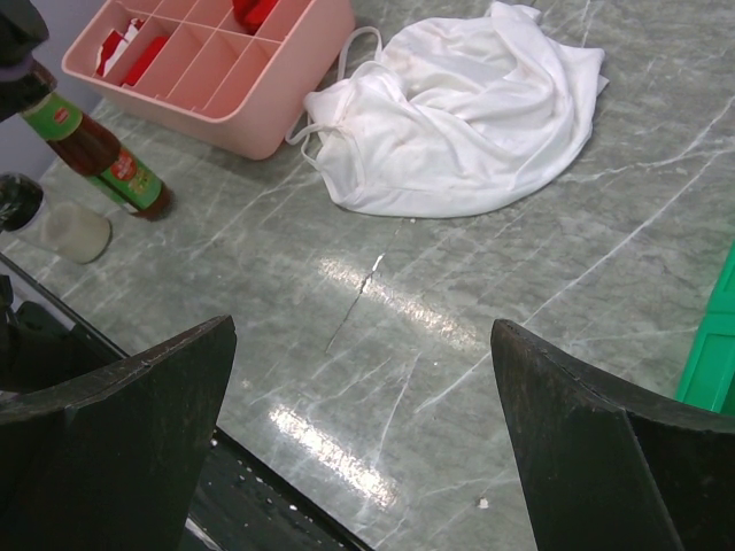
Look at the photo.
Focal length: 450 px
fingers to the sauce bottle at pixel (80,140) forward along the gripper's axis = 281 mm.
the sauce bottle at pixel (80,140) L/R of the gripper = Left.
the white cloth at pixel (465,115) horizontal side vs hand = Right.
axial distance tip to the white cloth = 309 mm.
